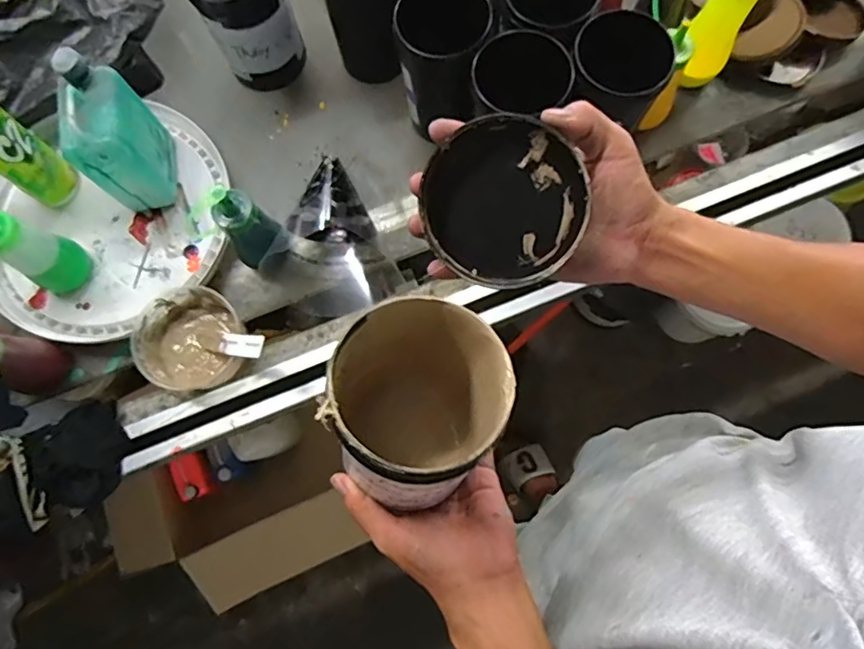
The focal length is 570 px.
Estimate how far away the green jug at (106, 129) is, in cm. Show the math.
Edge pixels: (50, 63), (177, 191)
Actual span ≈ 20.4 cm
Span in pixels = sqrt((177 - 50)^2 + (191 - 63)^2) = 180 px
Depth = focal length * actual span / span in pixels = 570 * 20.4 / 180 = 64.6 cm
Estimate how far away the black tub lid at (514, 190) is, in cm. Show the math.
Edge pixels: (503, 112), (503, 290)
Actual span ≈ 11.9 cm
Span in pixels = 290 - 112 = 178 px
Depth = focal length * actual span / span in pixels = 570 * 11.9 / 178 = 38.1 cm
